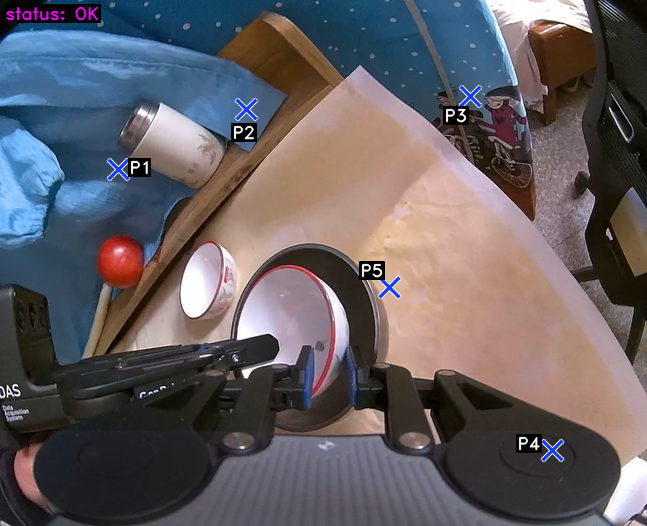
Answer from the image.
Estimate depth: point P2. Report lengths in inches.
Roughly 10.0 in.
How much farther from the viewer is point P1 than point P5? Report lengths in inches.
Roughly 2.6 in.
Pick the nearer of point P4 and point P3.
Point P4.
